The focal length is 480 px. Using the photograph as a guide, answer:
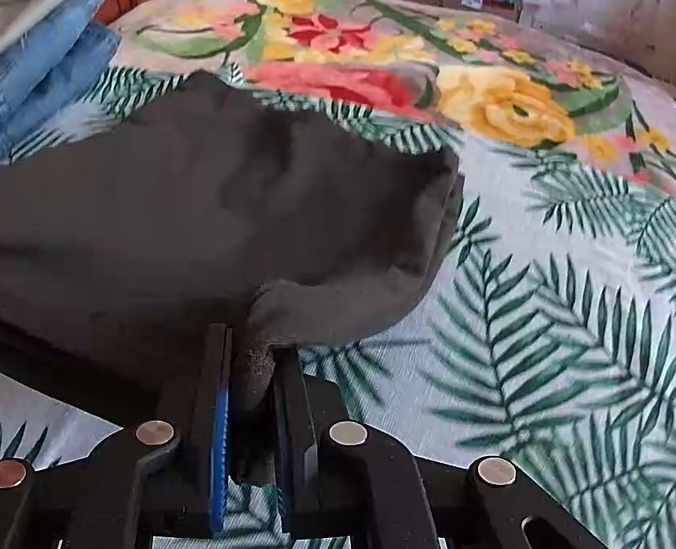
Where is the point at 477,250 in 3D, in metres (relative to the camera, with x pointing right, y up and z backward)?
(0.092, 0.014, -0.321)

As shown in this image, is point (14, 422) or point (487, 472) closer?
point (487, 472)

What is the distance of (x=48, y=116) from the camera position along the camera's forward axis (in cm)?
33.2

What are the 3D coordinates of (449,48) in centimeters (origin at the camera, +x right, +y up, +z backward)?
(28.5, 52.6, -109.4)

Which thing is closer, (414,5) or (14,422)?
(14,422)

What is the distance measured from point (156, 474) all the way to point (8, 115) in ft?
1.095

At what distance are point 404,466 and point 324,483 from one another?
1.3 centimetres

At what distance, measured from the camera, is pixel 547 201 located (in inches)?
14.18

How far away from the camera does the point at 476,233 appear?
0.332m

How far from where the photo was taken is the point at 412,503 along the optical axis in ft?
0.222

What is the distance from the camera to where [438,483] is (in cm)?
7.8

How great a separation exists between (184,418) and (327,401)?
0.028m

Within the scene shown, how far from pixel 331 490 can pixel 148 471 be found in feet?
0.095

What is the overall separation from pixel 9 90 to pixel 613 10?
6.638 ft

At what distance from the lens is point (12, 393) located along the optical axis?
0.222 meters

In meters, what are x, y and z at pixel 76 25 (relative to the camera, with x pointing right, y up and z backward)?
(-0.200, 0.196, -0.320)

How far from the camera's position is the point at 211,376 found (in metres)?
0.096

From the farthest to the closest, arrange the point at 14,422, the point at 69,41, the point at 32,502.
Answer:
the point at 69,41 → the point at 14,422 → the point at 32,502

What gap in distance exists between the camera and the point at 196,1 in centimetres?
114.2

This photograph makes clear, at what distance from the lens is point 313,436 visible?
3.35 inches

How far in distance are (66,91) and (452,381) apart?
35.4 cm

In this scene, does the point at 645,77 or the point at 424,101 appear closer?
the point at 424,101

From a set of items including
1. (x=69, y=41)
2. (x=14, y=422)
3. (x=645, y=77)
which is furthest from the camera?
(x=645, y=77)
